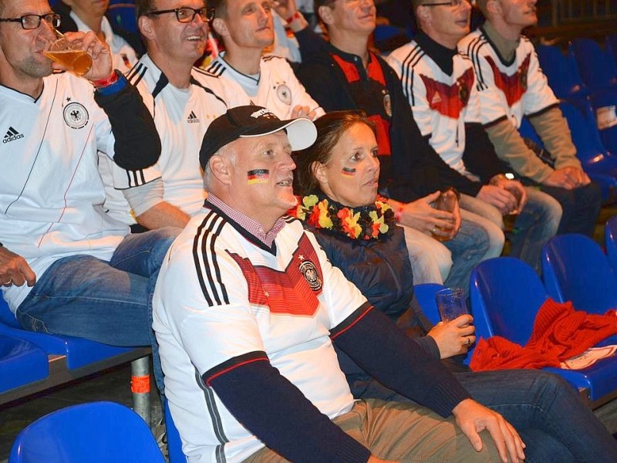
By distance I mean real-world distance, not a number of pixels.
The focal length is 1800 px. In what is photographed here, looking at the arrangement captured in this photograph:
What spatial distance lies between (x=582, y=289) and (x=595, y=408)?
1171 mm

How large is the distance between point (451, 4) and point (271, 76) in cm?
178

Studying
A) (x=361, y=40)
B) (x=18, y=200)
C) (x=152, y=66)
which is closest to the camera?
(x=18, y=200)

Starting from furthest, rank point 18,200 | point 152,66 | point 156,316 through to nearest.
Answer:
point 152,66, point 18,200, point 156,316

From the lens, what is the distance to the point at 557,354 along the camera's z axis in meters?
6.42

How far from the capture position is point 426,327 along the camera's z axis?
6.02m

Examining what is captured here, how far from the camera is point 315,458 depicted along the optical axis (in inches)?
161

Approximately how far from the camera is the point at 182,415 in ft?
14.5

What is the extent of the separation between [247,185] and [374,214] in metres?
1.26

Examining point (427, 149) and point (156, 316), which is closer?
point (156, 316)

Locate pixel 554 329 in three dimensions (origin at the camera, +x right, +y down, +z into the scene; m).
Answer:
(0.90, 0.36, 6.57)

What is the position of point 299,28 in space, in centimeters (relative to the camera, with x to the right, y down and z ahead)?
(-5, -116, 1032)

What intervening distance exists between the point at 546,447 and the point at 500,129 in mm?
5475

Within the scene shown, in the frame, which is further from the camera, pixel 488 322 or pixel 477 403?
pixel 488 322

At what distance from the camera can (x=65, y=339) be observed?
5.99 metres

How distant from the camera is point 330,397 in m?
4.68

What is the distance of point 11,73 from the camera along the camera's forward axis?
616 centimetres

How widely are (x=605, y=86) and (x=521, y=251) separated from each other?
4284 millimetres

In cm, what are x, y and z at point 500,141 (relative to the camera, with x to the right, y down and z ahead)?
(110, -52, 1035)

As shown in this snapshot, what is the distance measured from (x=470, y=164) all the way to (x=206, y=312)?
6.16 m

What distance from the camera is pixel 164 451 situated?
621 centimetres

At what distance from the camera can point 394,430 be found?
15.7 ft

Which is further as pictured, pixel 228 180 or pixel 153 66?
pixel 153 66
